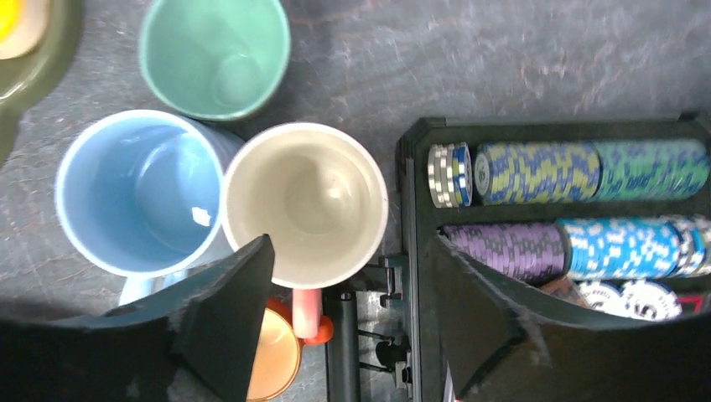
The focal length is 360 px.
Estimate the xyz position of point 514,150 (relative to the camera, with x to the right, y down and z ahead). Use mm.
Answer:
(98, -32, 221)

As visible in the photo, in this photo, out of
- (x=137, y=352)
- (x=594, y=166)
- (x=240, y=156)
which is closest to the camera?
(x=137, y=352)

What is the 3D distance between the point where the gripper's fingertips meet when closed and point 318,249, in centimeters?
4.9

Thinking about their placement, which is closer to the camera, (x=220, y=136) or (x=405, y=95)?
(x=220, y=136)

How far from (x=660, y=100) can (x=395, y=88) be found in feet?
0.700

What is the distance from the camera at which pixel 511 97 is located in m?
0.283

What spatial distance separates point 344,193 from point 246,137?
11.2 cm

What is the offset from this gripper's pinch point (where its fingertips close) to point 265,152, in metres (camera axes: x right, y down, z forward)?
(-0.044, -0.042, 0.037)

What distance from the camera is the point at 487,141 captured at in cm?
23.3

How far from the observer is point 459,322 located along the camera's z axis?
0.107 m

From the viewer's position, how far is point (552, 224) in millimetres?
227

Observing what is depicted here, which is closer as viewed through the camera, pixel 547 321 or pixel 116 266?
pixel 547 321

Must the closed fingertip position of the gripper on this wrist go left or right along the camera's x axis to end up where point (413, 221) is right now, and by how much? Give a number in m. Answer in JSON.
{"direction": "right", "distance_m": 0.039}

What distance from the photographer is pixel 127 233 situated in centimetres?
23.3

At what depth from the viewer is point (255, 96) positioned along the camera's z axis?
0.272 metres

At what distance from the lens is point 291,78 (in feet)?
0.911

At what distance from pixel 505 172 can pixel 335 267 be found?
11.7 cm

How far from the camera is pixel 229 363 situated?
0.319 ft

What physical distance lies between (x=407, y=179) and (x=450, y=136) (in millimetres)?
40

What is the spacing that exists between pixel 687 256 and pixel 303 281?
0.233 m

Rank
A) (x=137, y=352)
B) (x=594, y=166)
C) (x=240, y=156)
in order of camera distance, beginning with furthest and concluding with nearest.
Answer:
(x=594, y=166), (x=240, y=156), (x=137, y=352)

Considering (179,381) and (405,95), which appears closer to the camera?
(179,381)

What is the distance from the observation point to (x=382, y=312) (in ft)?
0.923

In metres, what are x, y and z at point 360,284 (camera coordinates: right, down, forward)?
(0.005, 0.056, 0.248)

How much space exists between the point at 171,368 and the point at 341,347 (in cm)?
20.6

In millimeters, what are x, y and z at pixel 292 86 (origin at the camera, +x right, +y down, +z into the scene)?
(-47, -89, 278)

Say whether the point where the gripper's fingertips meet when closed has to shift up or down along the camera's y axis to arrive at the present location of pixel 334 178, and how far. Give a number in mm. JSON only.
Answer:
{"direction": "up", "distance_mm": 30}
